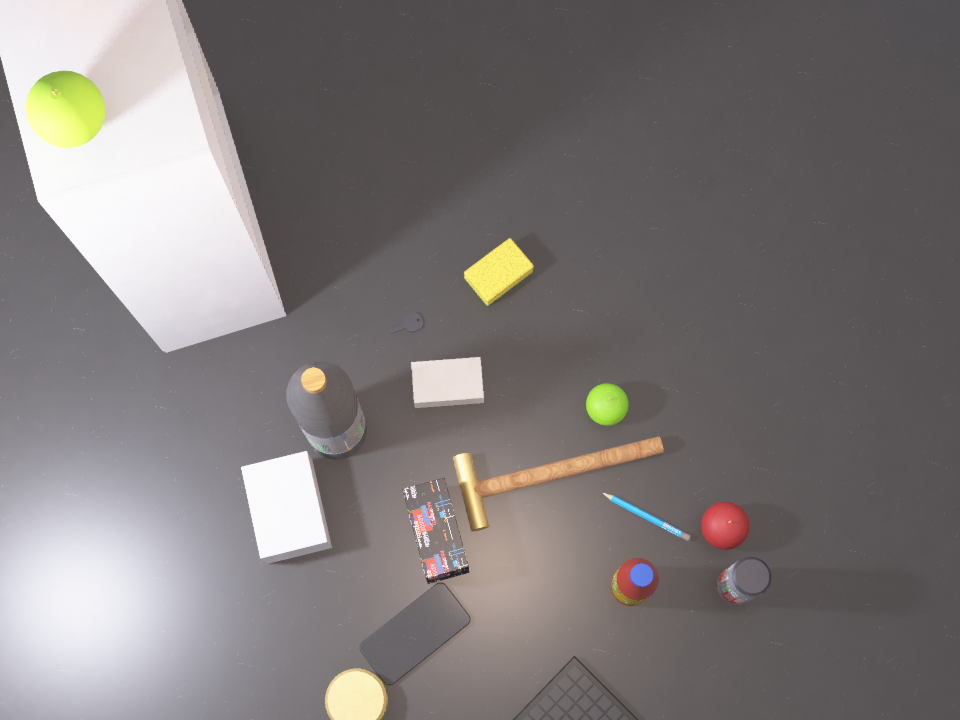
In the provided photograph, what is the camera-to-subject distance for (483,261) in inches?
83.07

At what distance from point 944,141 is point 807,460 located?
0.557 m

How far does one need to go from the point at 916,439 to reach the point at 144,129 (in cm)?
119.8

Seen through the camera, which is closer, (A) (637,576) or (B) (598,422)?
(A) (637,576)

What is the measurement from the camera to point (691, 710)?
197.8 cm

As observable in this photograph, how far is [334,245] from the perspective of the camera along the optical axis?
2151 mm

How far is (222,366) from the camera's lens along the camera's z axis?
6.899ft

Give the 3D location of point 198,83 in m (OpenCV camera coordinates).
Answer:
(-0.351, -0.345, 1.768)

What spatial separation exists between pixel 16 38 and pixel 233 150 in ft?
2.095

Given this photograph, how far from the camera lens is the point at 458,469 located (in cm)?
204.1

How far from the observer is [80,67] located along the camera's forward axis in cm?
155.0

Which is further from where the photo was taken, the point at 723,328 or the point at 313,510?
the point at 723,328

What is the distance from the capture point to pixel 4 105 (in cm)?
220.9

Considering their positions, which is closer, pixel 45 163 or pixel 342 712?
pixel 45 163

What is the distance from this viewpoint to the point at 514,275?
6.904ft

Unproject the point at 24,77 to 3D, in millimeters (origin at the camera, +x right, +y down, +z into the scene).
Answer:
(-498, -309, 1547)

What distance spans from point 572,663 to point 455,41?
97.7cm
